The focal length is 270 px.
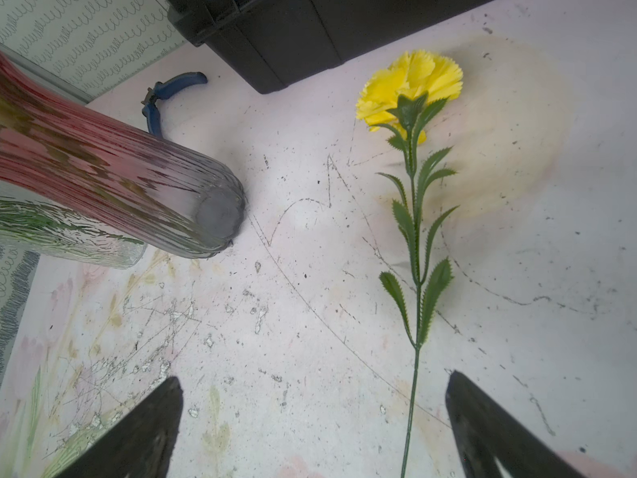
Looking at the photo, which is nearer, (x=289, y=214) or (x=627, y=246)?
(x=627, y=246)

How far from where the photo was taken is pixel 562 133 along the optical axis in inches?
7.03

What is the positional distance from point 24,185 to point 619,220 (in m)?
0.364

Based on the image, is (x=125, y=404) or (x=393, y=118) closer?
(x=393, y=118)

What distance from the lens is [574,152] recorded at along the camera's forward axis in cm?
17.3

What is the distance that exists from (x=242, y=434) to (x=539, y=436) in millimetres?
212

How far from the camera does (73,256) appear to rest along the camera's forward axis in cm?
32.0

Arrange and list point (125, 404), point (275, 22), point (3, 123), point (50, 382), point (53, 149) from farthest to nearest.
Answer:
1. point (50, 382)
2. point (125, 404)
3. point (275, 22)
4. point (53, 149)
5. point (3, 123)

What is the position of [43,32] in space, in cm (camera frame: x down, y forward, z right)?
(-36.7, 49.5, -52.6)

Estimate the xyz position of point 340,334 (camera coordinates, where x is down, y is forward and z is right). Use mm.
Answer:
(70, 216, 17)

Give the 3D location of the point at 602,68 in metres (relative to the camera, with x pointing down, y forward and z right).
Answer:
(-0.102, 0.176, 0.181)

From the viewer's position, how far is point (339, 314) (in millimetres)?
220

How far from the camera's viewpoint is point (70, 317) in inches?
16.76

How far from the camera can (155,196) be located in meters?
0.217

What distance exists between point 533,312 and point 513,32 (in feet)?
0.630

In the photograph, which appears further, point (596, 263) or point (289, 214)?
point (289, 214)

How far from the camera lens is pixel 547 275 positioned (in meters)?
0.166

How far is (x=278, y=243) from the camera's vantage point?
0.871 ft

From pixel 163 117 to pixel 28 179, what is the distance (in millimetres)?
309

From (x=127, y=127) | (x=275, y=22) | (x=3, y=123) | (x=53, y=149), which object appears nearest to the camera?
(x=3, y=123)

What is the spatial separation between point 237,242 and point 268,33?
0.188 meters

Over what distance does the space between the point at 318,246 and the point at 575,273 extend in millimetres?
170

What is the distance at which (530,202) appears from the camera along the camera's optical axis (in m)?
0.178
